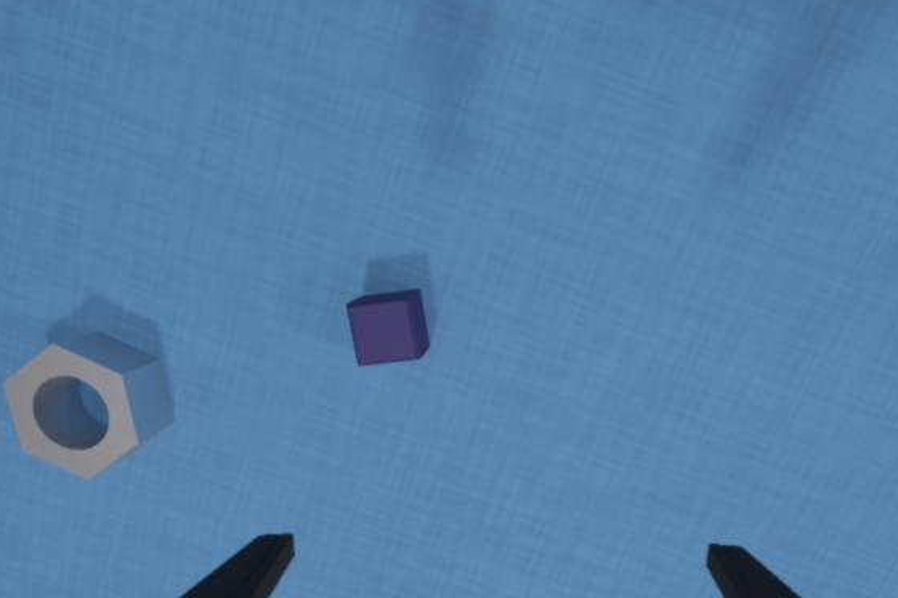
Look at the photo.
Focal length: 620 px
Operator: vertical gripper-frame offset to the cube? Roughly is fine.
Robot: 2 cm up
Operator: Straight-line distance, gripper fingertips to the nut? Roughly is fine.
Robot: ~18 cm
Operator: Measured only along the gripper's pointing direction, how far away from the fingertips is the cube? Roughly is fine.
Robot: ~8 cm
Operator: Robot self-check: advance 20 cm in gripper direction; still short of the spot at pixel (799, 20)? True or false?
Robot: false
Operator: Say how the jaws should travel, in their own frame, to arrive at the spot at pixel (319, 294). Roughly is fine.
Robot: 6 cm to the left, then 3 cm up, then 10 cm forward
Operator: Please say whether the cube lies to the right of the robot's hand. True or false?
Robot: false
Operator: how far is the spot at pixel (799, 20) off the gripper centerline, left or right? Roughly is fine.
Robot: 8 cm to the right
